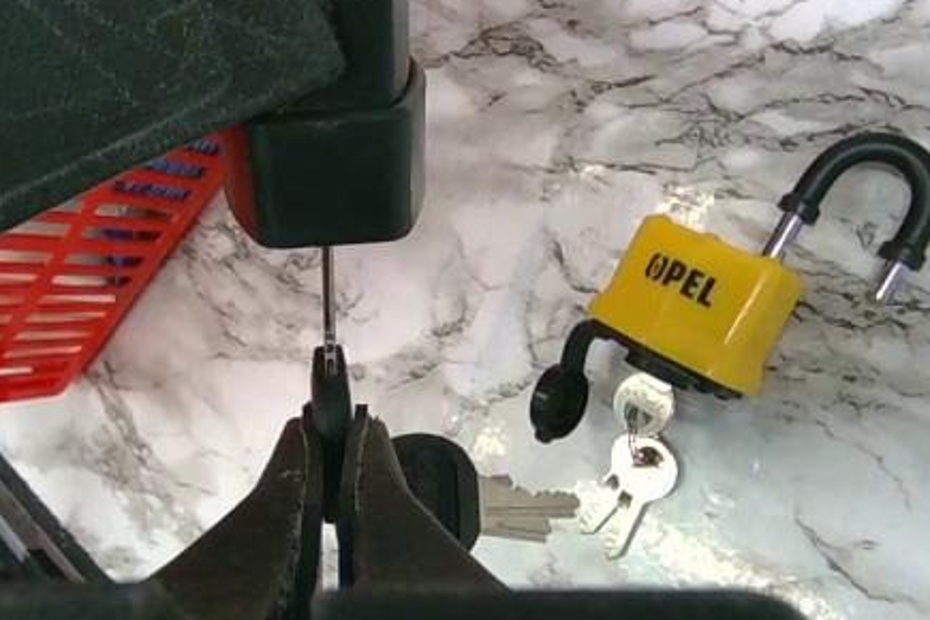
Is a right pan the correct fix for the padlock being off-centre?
Yes.
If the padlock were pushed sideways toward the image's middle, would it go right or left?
Left.
